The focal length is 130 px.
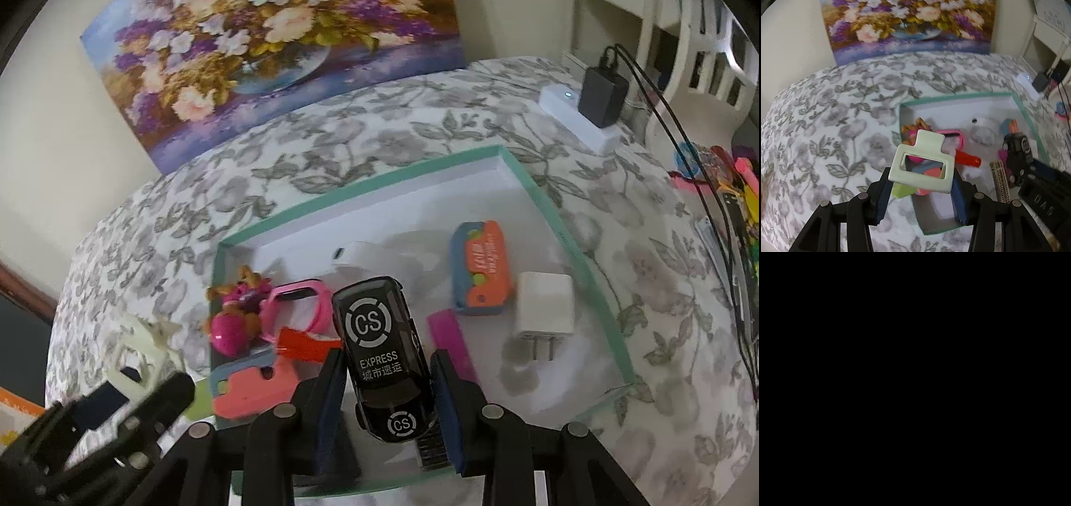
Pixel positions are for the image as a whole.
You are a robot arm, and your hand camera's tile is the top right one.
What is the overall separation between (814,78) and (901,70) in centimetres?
37.7

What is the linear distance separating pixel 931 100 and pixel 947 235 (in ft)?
0.822

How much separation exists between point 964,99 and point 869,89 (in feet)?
0.772

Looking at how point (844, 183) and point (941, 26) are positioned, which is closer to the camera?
point (844, 183)

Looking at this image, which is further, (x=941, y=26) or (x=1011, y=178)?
(x=941, y=26)

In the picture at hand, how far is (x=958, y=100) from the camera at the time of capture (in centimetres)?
27.5

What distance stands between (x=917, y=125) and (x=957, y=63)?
11.03 inches

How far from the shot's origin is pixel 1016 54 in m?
0.475

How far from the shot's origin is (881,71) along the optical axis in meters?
0.363

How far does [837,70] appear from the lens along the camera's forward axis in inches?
15.86

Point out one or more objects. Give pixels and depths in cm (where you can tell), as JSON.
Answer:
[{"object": "flower painting", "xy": [911, 19]}, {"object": "green-rimmed white box", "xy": [1028, 116]}, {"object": "car", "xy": [1017, 152], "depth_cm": 12.3}]

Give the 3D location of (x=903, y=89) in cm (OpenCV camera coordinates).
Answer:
(-3.1, -9.0, 31.7)

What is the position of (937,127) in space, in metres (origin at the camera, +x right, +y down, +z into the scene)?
(0.042, 0.003, 0.256)

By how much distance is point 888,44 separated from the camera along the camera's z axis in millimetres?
393

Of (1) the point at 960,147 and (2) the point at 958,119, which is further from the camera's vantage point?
(2) the point at 958,119

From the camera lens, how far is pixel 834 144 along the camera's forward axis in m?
0.249

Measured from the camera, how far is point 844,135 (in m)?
0.258

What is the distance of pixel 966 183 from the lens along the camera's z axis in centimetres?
8.9
